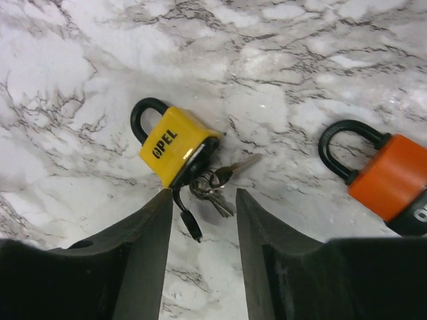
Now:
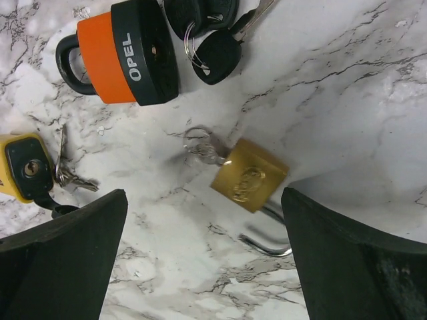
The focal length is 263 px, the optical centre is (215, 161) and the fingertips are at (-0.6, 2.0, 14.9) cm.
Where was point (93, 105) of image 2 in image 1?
[309, 168]
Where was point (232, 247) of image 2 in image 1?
out of view
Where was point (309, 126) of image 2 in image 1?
out of view
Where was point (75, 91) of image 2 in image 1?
[316, 153]
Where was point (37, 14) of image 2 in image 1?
[341, 77]
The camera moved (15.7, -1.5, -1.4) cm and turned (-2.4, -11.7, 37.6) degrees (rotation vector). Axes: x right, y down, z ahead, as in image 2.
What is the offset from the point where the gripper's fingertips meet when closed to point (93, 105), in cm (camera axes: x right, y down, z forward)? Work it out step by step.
In image 1: (309, 168)
Lens distortion: small
With the camera's turn undone = (309, 168) rotated by (2.4, 11.7, -37.6) degrees = (351, 75)
Disparity in x = 351 - 93 = 258 px
Pixels from centre = 351 - 215 = 136 px
Depth = (focal length * move right - pixels from centre * move ahead) / disparity = (263 * 15.7 - 136 * (-1.4)) / 258 = (4129.1 - (-190.4)) / 258 = 4319.5 / 258 = 16.7 cm
Right of the camera = (x - centre x) * depth / focal length = (93 - 215) * 16.7 / 263 = -7.7 cm
Down from the camera = (y - centre y) * depth / focal length = (105 - 161) * 16.7 / 263 = -3.6 cm
From the fingertips = (right, down, depth) - fingertips = (-7.7, -3.6, 16.7) - (-0.6, 2.0, 14.9) = (-7.1, -5.6, 1.8) cm
Would closing now pinch that exact spot? no
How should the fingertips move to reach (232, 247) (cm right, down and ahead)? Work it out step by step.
In image 1: out of view, so can't triangulate
Depth: about 18.5 cm
Right of the camera = (x - centre x) * depth / focal length = (232 - 215) * 18.5 / 263 = 1.2 cm
Down from the camera = (y - centre y) * depth / focal length = (247 - 161) * 18.5 / 263 = 6.0 cm
From the fingertips = (right, down, depth) - fingertips = (1.2, 6.0, 18.5) - (-0.6, 2.0, 14.9) = (1.8, 4.0, 3.6) cm
Would closing now pinch that exact spot? no
